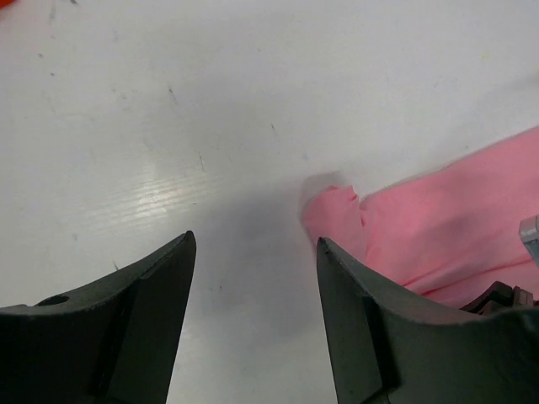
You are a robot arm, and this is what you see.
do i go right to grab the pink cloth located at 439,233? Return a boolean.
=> True
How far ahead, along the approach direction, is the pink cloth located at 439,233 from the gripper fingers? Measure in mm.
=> 92
